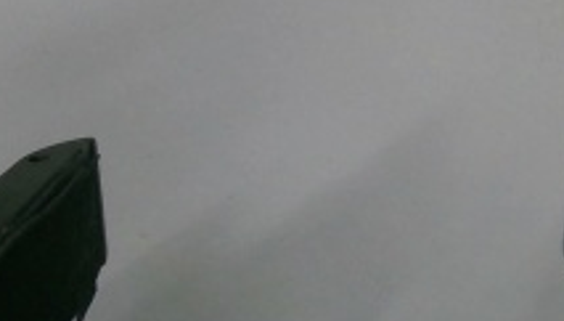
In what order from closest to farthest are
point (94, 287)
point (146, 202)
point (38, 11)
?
point (94, 287) → point (146, 202) → point (38, 11)

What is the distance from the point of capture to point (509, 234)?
136 millimetres

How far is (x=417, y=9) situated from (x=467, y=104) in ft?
0.11

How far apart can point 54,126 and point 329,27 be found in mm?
77

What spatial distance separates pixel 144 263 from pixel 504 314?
0.08 m

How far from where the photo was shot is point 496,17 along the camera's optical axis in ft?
0.54

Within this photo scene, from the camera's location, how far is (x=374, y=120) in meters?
0.15

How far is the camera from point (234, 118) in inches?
5.70

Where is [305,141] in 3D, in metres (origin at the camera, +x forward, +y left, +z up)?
(0.143, -0.006, 0.005)

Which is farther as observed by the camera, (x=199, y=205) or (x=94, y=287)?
(x=199, y=205)

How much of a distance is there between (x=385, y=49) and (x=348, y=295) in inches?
2.67

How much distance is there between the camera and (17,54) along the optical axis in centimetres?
14.9

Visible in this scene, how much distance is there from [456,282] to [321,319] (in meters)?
0.03

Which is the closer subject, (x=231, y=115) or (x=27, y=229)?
(x=27, y=229)

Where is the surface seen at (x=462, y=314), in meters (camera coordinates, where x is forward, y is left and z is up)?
(0.127, -0.039, -0.033)

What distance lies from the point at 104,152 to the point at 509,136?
0.10 meters

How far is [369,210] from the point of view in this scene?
0.447ft

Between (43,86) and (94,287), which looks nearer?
(94,287)

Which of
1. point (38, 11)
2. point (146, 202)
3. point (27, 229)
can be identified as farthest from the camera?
point (38, 11)

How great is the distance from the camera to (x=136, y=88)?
0.15 metres

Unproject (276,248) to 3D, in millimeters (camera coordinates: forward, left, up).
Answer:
(131, 1, -20)

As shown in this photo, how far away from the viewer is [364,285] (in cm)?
12.9

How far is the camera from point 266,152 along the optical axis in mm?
141
